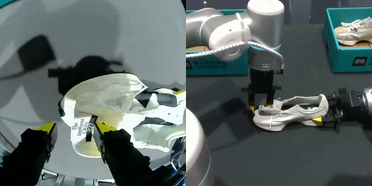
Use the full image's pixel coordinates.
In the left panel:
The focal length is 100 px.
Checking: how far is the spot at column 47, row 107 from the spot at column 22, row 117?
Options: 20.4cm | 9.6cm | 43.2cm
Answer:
9.6cm
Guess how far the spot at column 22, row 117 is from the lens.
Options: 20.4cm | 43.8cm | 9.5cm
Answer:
20.4cm
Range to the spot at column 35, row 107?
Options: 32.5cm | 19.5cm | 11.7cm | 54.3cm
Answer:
19.5cm
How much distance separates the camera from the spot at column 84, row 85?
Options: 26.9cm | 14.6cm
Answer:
14.6cm
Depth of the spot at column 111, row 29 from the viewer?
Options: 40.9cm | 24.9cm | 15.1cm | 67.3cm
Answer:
15.1cm
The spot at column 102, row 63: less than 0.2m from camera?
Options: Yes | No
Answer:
Yes
